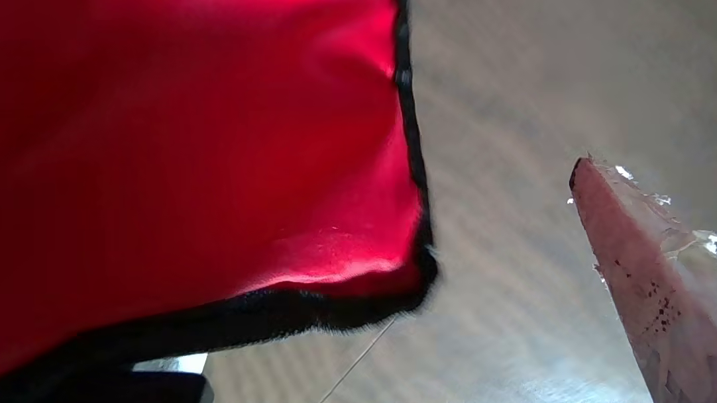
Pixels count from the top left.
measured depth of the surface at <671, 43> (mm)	191
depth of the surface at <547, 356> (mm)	225
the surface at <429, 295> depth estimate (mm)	209
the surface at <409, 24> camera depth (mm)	179
